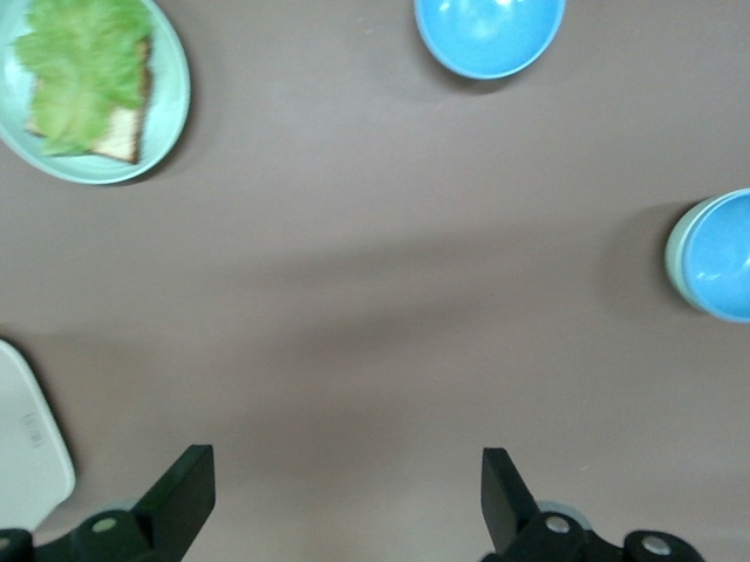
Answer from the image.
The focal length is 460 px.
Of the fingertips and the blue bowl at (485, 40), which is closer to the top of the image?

the blue bowl at (485, 40)

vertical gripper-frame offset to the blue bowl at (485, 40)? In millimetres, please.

up by 283 mm

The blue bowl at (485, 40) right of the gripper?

yes

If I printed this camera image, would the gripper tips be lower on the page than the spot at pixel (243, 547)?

no

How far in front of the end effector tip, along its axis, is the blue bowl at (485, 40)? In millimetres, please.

315 mm

